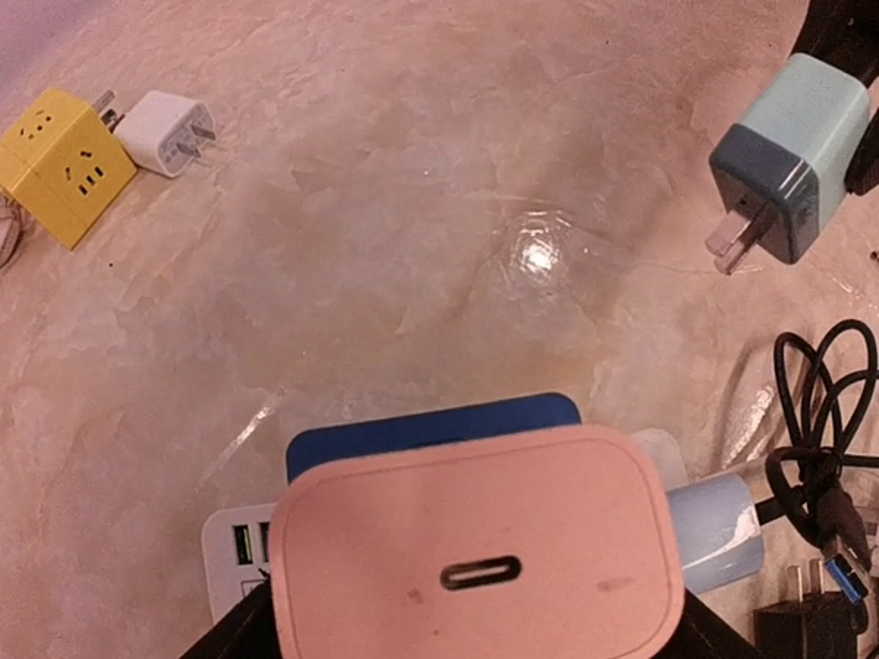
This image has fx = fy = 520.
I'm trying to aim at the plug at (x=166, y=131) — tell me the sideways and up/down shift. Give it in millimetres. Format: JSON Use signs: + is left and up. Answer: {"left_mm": 148, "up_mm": 92}
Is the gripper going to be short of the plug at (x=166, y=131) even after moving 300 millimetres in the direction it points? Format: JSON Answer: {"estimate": false}
